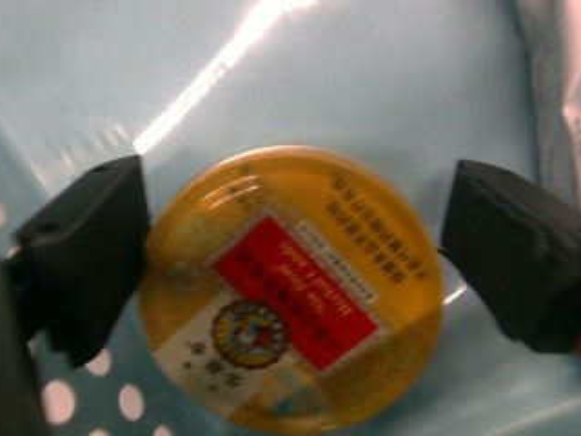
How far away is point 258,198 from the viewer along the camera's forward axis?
9.0 cm

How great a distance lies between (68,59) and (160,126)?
30 millimetres

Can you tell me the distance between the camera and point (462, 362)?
0.116m

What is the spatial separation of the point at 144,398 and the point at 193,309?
27mm

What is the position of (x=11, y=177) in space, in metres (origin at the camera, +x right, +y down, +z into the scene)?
(-0.074, -0.011, 0.100)

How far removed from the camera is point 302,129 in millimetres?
102

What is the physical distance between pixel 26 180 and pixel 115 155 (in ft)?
0.082

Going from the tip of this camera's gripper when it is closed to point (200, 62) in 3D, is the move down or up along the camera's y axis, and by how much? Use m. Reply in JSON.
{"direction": "up", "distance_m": 0.035}

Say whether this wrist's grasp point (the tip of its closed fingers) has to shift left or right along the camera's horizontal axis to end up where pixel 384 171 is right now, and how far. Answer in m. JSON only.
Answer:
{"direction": "right", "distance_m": 0.025}

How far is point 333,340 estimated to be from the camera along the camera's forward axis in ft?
0.330

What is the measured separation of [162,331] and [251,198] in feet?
0.135

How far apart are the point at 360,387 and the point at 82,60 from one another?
113mm

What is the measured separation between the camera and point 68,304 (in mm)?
69

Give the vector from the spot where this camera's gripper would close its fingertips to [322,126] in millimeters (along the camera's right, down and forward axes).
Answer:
(9, -19, -6)

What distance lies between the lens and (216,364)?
0.333 ft

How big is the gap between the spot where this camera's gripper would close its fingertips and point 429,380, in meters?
0.069

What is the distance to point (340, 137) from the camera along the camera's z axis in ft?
0.335

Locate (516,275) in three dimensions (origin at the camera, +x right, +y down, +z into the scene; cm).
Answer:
(4.4, 1.1, 7.9)

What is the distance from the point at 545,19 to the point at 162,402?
0.415 ft

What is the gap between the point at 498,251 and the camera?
0.083m

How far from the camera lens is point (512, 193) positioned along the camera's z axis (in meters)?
0.082

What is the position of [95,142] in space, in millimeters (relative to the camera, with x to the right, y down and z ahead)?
(-53, -21, 105)
